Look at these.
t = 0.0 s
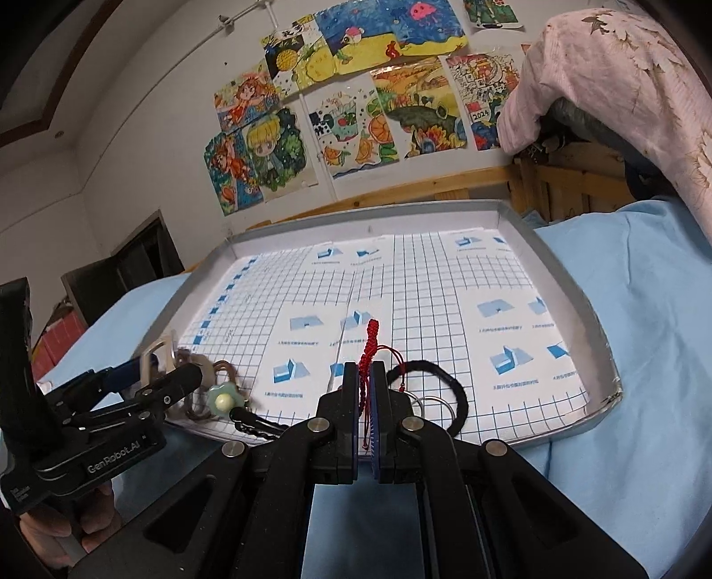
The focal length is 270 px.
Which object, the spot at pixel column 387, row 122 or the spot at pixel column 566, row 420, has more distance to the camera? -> The spot at pixel column 387, row 122
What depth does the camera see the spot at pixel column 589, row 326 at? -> 0.119 meters
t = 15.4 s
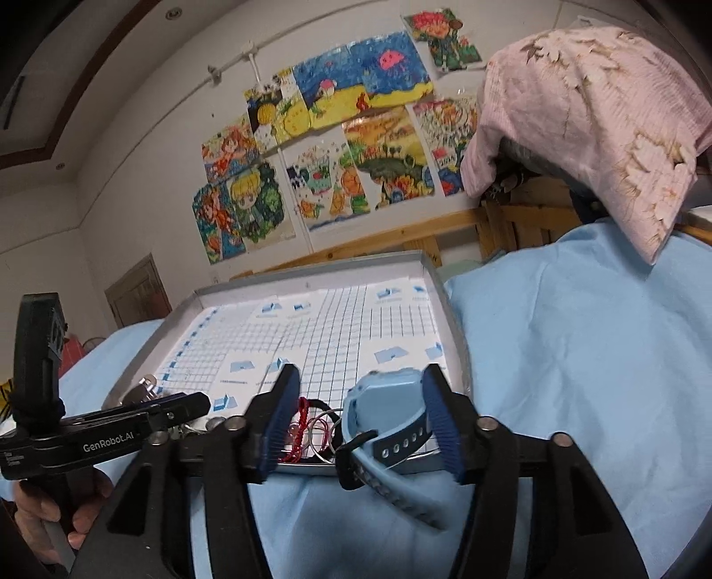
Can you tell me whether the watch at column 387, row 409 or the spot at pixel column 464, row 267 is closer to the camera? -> The watch at column 387, row 409
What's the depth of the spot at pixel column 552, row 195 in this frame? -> 0.447 meters
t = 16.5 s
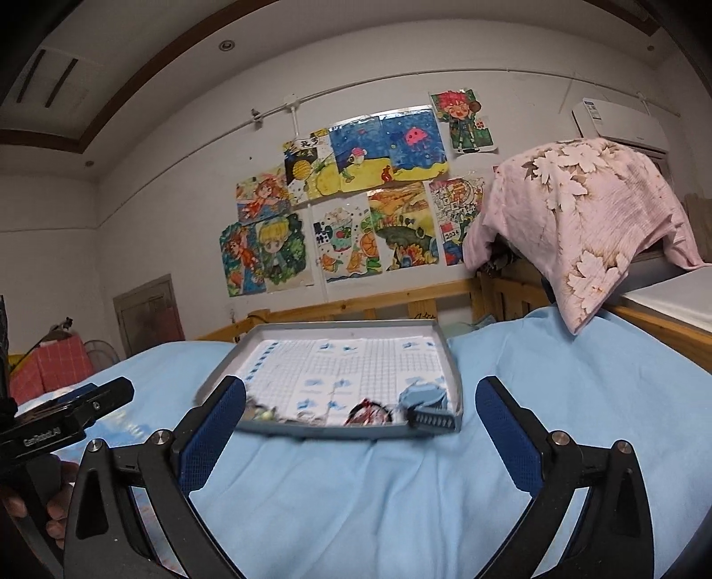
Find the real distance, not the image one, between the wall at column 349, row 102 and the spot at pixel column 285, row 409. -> 1.341 meters
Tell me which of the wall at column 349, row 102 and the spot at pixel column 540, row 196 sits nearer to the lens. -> The spot at pixel column 540, row 196
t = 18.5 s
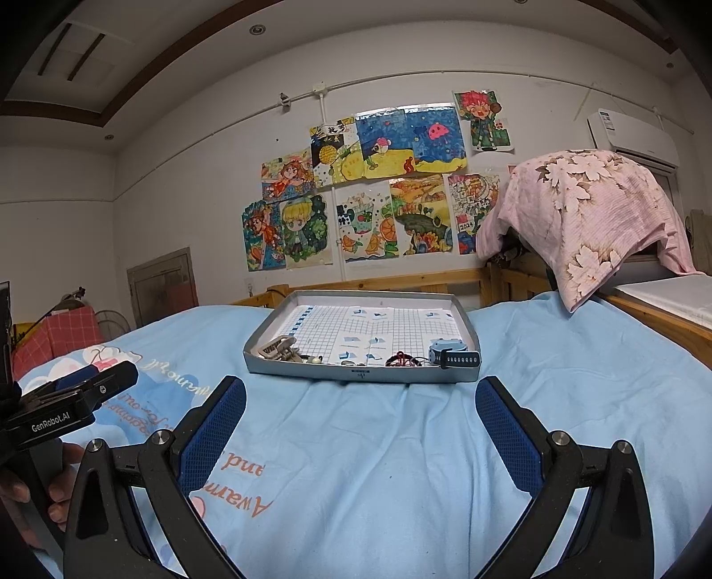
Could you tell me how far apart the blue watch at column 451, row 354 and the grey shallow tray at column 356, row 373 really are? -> 0.128 meters
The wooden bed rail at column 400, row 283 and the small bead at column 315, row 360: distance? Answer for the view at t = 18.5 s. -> 0.874 meters
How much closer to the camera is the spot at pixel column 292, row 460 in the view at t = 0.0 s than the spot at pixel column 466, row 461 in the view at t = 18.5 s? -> 0.134 meters
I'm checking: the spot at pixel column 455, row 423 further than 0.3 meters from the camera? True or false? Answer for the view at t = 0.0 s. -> False
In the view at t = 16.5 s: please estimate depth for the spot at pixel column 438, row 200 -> 1.088 meters
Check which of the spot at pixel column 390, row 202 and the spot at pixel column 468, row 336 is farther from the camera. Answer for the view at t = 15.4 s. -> The spot at pixel column 390, row 202
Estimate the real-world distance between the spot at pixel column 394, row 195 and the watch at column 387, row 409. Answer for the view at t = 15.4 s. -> 0.926 meters
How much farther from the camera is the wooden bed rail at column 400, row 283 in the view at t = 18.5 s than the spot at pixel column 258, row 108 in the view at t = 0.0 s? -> 0.372 meters
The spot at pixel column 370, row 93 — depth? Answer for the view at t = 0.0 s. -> 0.757 meters
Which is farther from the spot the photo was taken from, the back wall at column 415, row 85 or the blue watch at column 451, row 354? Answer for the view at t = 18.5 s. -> The back wall
